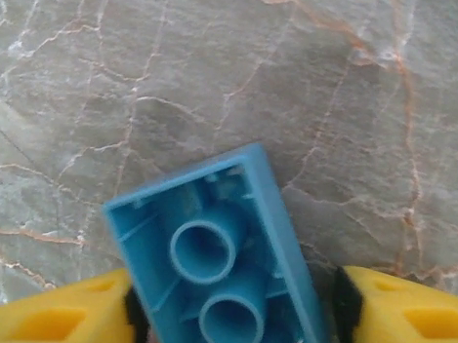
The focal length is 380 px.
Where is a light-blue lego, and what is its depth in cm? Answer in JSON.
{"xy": [209, 245], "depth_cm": 8.4}
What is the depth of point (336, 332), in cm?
9.6
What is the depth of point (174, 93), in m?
0.10
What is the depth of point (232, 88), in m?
0.09
